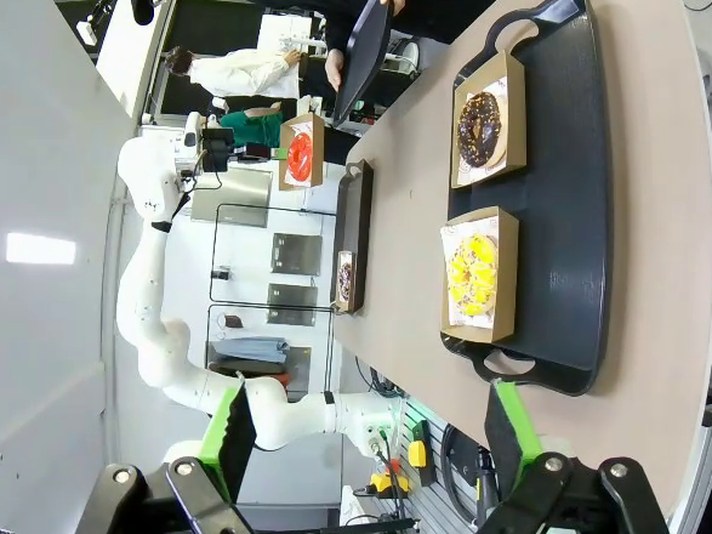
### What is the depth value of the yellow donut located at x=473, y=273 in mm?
approximately 475 mm

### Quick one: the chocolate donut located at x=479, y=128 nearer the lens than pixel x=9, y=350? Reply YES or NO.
YES

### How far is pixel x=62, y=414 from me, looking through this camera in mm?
approximately 2730 mm

